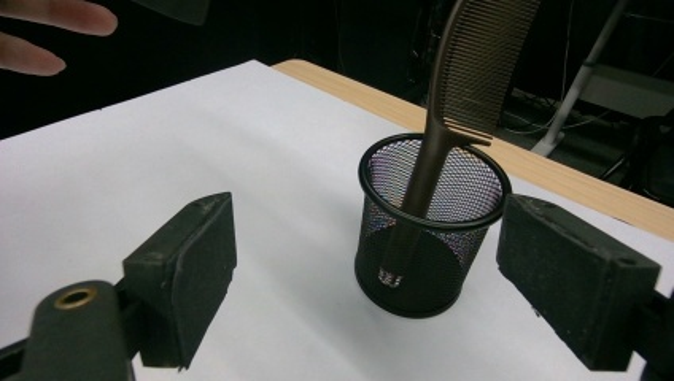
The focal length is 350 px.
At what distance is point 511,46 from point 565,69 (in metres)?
1.735

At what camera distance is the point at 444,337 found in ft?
0.759

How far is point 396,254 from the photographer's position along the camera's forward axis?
0.205 m

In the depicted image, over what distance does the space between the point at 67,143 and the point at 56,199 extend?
0.096 metres

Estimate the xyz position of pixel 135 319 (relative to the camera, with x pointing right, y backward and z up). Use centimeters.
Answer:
(-3.6, -6.2, -2.3)

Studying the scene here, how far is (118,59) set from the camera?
79.9 centimetres

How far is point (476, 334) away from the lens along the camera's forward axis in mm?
233

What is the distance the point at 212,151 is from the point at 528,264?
353 millimetres

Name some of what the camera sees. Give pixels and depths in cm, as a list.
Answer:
- cup [429,238]: 18.8 cm

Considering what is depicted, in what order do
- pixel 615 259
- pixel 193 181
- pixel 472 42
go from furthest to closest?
1. pixel 193 181
2. pixel 472 42
3. pixel 615 259

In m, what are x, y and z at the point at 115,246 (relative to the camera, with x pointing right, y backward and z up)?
(-0.179, -0.278, -0.046)

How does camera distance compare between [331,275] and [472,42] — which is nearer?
[472,42]

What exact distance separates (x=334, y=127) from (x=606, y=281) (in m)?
0.379

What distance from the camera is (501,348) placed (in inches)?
8.91

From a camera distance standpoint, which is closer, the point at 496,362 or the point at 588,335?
the point at 588,335

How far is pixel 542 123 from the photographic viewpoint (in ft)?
5.666

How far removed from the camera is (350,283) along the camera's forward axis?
0.261m

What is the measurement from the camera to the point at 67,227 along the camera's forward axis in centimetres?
29.1
